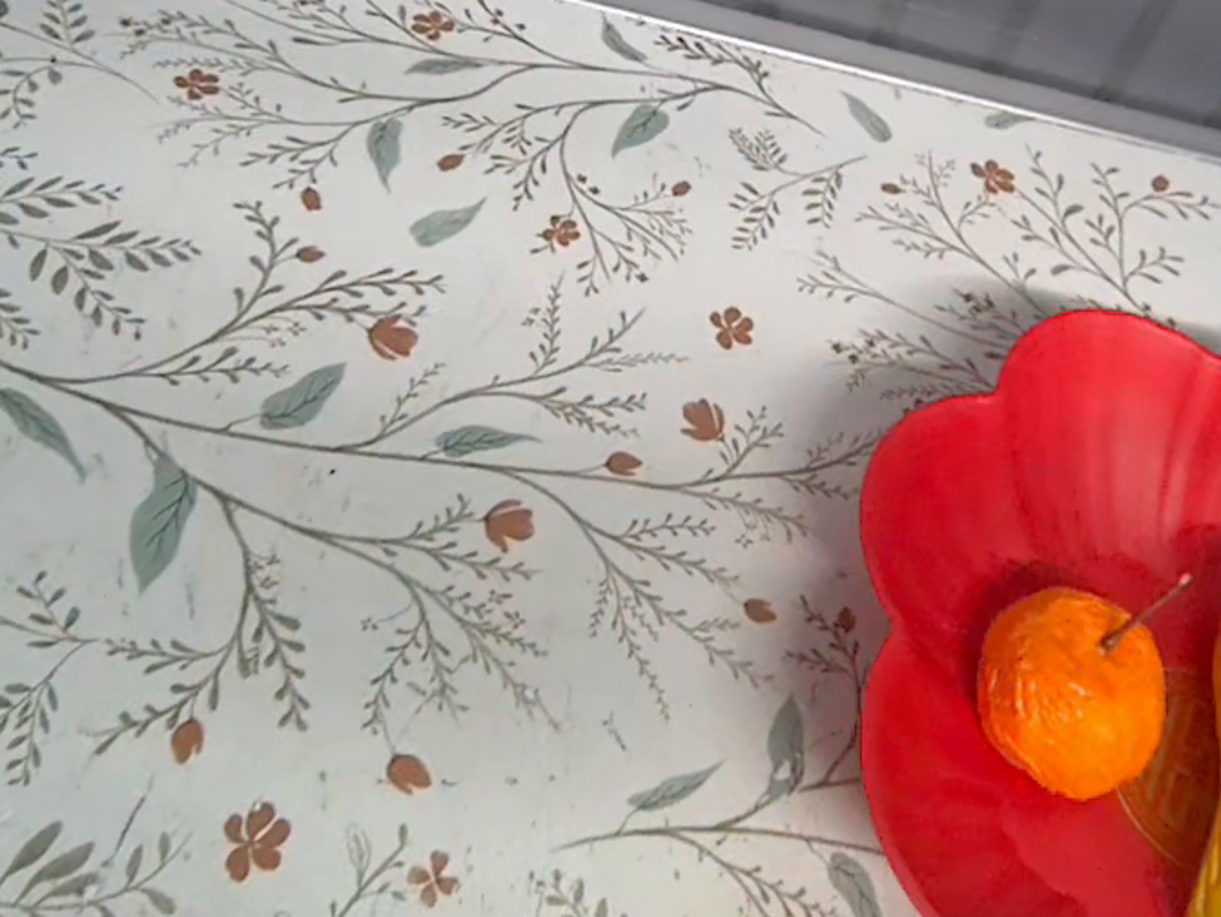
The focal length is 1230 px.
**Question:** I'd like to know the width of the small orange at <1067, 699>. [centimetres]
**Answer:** 5.1

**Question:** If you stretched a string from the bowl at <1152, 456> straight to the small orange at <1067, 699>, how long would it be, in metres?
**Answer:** 0.109

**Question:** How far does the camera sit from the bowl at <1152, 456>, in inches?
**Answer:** 16.1

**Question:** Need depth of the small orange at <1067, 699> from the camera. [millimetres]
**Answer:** 329

